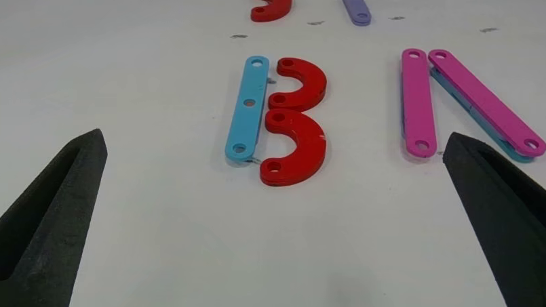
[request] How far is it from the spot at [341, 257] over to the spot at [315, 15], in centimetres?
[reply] 28.4 centimetres
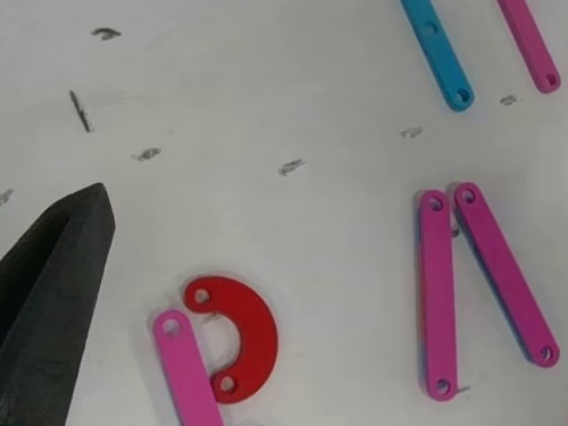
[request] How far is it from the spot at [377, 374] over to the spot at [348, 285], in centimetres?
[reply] 5.5 centimetres
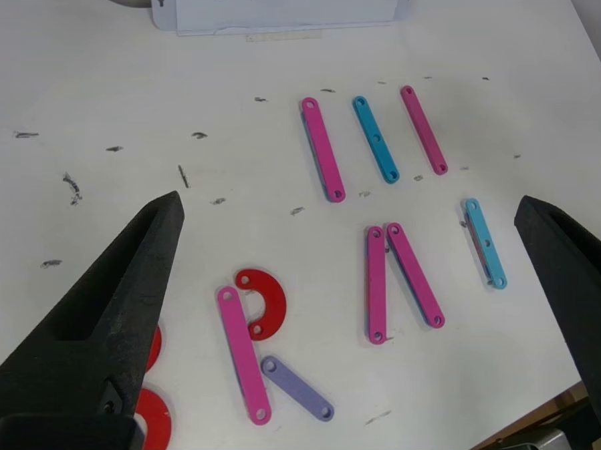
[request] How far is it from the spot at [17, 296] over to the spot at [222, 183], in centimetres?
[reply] 20.9 centimetres
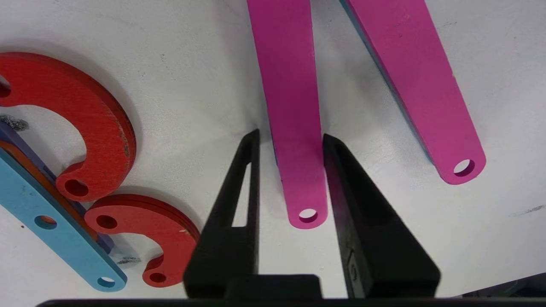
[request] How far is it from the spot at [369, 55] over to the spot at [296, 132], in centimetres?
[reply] 4.1 centimetres
